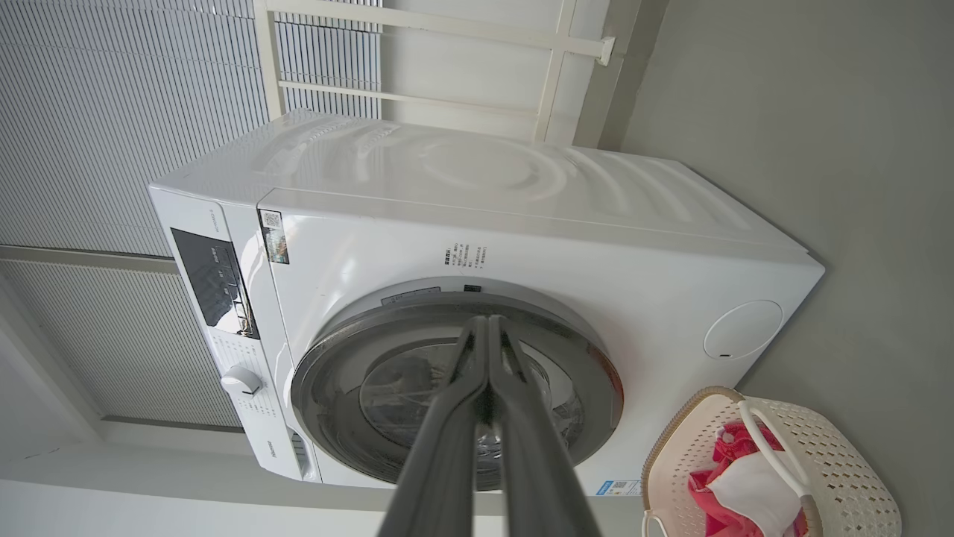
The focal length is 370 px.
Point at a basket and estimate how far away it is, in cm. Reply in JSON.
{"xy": [850, 506], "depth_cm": 29.9}
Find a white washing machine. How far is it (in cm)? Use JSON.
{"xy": [362, 230], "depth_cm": 38.2}
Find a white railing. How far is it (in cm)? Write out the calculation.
Position in the image: (557, 42)
Edge pixels: (262, 70), (560, 70)
Size in pixels = 560 - 262 = 298 px
Physical size ~ 78.8 cm
Distance from the camera = focal length * physical size / size in pixels = 370 * 78.8 / 298 = 97.8 cm
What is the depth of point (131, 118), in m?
1.123
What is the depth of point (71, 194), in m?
1.261
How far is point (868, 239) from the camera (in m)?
0.375
